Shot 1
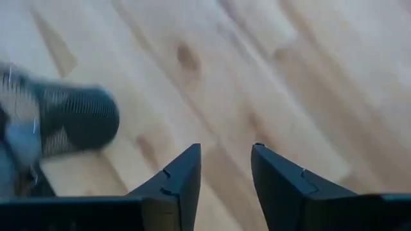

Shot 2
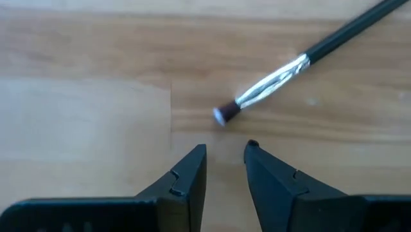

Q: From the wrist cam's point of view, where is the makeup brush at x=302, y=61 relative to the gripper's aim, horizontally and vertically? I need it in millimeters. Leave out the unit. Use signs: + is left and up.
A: -37, 45
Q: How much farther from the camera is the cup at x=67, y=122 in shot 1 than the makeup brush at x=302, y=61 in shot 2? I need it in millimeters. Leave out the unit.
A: 82
